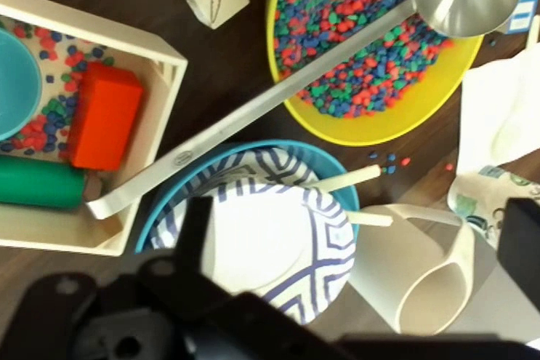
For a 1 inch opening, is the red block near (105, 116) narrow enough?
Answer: nope
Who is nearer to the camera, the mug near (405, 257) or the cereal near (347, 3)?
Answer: the cereal
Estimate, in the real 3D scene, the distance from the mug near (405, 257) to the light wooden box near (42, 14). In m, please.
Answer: about 0.325 meters
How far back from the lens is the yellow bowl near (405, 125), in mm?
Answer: about 392 millimeters
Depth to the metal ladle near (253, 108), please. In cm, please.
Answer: about 31.9 centimeters
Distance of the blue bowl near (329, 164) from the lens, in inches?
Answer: about 14.9 inches
